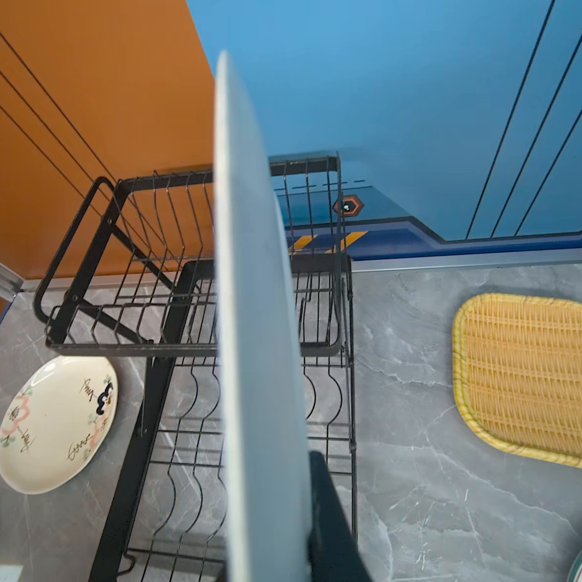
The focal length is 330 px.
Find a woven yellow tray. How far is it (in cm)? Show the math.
Pixel: (544, 378)
Opposite edges: (544, 460), (559, 299)
Span in the image = √((559 − 544)² + (460 − 299)²) = 162 px
Actual span ≈ 20.4 cm
Depth = focal length × actual span / span in the image = 330 × 20.4 / 162 = 41.6 cm
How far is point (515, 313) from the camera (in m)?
0.464
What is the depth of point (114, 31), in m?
0.324
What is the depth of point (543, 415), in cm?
40.2
